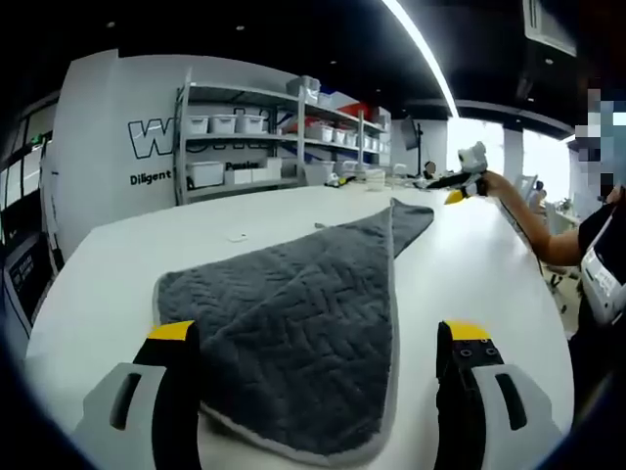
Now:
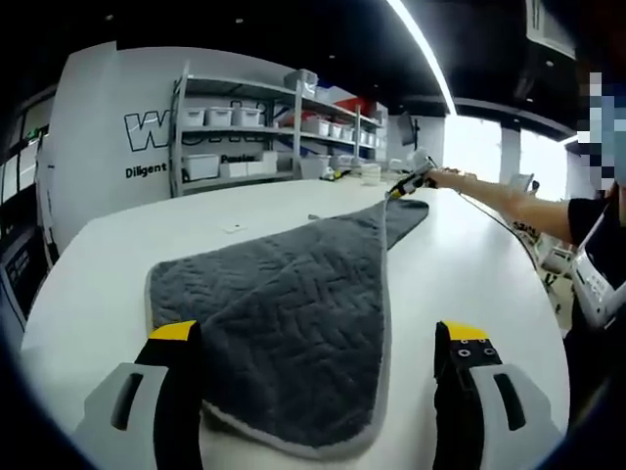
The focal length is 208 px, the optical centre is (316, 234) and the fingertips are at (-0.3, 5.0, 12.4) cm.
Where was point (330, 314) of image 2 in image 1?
[338, 325]
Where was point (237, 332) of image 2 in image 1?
[244, 343]
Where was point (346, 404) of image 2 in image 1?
[355, 414]
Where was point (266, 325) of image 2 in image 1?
[274, 337]
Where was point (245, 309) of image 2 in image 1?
[254, 322]
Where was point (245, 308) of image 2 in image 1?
[253, 321]
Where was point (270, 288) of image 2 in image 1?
[278, 300]
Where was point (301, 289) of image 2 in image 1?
[309, 301]
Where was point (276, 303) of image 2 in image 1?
[284, 315]
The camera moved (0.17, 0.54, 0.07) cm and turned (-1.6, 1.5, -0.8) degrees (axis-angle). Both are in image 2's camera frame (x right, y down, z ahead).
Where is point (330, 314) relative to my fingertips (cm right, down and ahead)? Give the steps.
In image 1: (338, 325)
Lens distortion: small
Without the rotation = (338, 325) rotated by (1.6, -1.5, 0.8) degrees = (331, 318)
Disparity in y = 318 - 314 = 4 px, too small to triangulate
Depth: about 17.9 cm
Right of the camera: about 1.2 cm
Down from the camera: about 7.2 cm
From the fingertips = (right, down, depth) - fingertips = (1.2, 7.2, 17.9) - (-0.3, 5.0, 12.4) = (1.5, 2.2, 5.5) cm
Would the fingertips close on that exact spot? no
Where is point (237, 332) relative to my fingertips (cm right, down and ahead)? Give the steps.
In image 1: (244, 343)
Lens distortion: too large to triangulate
Depth: about 13.7 cm
Right of the camera: about -6.0 cm
Down from the camera: about 7.4 cm
From the fingertips = (right, down, depth) - fingertips = (-6.0, 7.4, 13.7) - (-0.3, 5.0, 12.4) = (-5.7, 2.4, 1.3) cm
Would the fingertips close on that exact spot? no
